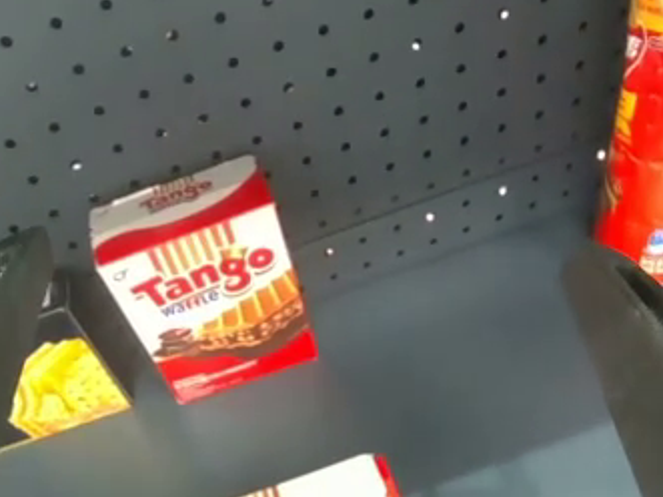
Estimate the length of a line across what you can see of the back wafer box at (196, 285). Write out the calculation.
Real size ≈ 9.7 cm
Opposite edges: (122, 311), (288, 253)
Size in the image = √((288 − 122)² + (311 − 253)²) = 176 px
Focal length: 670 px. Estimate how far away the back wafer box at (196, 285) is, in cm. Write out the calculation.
Depth = focal length × real size ÷ size in the image = 670 × 9.7 ÷ 176 = 36.9 cm
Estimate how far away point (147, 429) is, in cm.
43.0
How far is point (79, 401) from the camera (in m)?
0.428
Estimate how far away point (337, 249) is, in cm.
44.4
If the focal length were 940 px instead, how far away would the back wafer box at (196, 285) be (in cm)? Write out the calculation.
Depth = focal length × real size ÷ size in the image = 940 × 9.7 ÷ 176 = 51.8 cm
